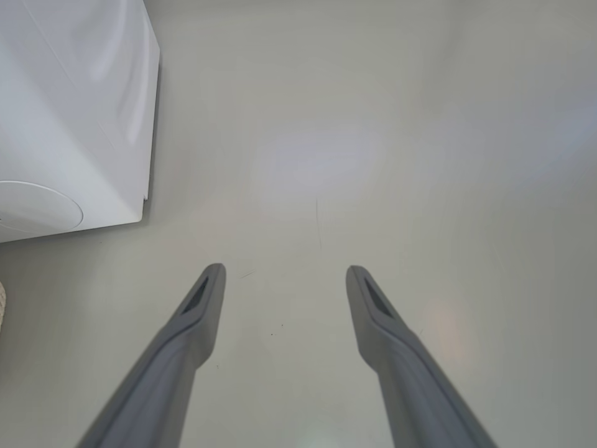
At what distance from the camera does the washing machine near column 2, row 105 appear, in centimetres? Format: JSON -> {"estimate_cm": 20.9}
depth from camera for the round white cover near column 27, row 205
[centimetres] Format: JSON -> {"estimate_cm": 31.0}
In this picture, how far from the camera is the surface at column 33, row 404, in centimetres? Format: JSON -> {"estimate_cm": 29.0}
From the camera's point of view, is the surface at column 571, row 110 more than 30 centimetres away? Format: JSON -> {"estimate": true}
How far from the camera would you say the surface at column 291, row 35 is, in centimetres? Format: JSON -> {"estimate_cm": 64.6}
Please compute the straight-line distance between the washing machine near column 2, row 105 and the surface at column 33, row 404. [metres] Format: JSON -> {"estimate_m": 0.294}
